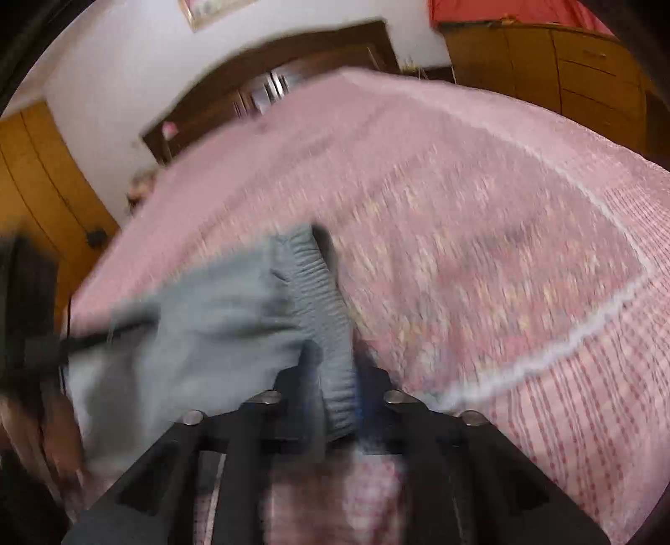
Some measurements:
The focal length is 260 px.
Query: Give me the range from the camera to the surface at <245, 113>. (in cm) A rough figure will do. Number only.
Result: 156
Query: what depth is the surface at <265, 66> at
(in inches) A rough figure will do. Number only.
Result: 54
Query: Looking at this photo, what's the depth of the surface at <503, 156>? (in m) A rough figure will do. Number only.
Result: 0.26
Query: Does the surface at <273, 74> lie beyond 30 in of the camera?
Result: Yep.
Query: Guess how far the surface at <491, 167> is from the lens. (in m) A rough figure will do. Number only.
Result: 0.25
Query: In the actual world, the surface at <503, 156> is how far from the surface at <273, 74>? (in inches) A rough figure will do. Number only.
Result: 74
